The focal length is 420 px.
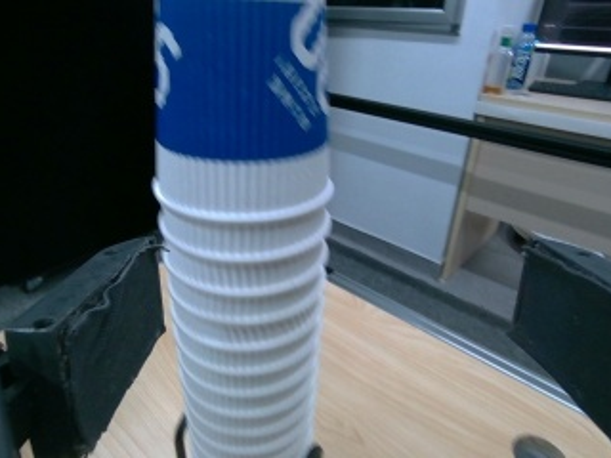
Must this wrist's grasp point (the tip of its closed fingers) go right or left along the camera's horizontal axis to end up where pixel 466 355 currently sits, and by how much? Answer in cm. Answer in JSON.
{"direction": "right", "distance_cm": 19.1}

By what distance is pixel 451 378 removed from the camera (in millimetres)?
478

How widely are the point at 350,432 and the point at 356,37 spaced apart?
1555mm

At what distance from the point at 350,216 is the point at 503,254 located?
29.15 inches

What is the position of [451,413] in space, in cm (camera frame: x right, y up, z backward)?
(15.4, -19.5, -43.8)

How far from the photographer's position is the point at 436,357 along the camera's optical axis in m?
0.507

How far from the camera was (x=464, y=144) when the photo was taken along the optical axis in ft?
4.801

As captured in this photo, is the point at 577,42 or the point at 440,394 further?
the point at 577,42

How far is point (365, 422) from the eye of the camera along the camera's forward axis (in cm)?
42.2

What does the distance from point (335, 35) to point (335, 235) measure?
895mm

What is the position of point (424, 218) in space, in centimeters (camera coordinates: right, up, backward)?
(48.3, 4.3, -168.8)

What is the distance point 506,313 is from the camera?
5.140 feet

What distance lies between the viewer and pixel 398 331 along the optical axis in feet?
1.798

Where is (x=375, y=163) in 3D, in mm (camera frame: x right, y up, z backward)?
(291, 276, -1744)

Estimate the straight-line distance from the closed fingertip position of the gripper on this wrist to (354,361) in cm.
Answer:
41.6

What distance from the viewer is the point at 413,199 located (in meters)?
1.687

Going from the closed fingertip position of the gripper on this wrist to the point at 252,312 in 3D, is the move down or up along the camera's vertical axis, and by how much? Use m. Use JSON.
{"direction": "down", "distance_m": 0.028}

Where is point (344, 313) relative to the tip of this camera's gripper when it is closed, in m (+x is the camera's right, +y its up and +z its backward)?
(0.046, -0.111, -0.462)

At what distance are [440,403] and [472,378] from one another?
60 mm

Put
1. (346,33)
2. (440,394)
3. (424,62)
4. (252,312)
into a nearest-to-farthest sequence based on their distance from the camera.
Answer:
(252,312), (440,394), (424,62), (346,33)

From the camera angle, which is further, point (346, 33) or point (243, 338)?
point (346, 33)

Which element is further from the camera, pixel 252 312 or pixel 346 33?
pixel 346 33

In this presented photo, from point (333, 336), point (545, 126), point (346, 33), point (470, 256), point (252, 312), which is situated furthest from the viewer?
point (470, 256)

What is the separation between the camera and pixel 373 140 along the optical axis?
1.711 m

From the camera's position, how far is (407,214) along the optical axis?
5.689ft

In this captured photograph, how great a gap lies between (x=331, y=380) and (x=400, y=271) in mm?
1387

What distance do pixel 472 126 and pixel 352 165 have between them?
75.2 cm
